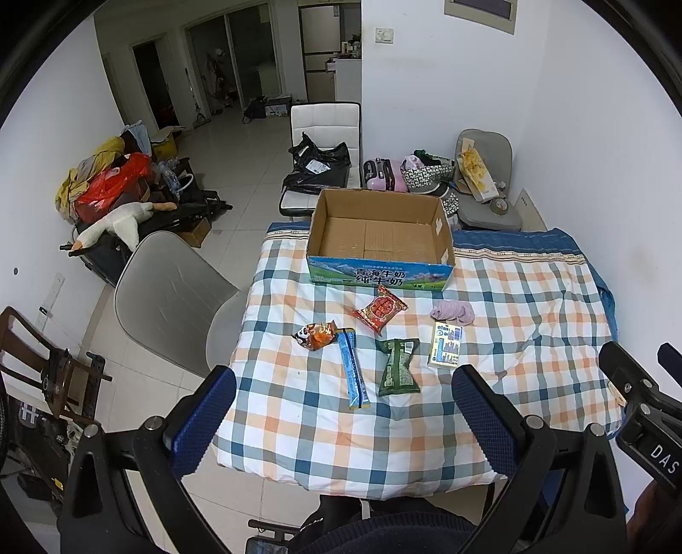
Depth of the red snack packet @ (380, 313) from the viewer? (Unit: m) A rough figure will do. Roughly 0.59m.
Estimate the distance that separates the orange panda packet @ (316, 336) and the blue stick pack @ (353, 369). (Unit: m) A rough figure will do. Best guess: 0.10m.
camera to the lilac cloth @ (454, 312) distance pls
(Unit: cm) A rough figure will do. I'd say 59cm.
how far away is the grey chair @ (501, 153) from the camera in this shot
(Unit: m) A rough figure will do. That's 1.20m.
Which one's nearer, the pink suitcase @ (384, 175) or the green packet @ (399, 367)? The green packet is in front.
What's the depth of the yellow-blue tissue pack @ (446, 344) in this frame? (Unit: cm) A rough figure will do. Close to 51cm.
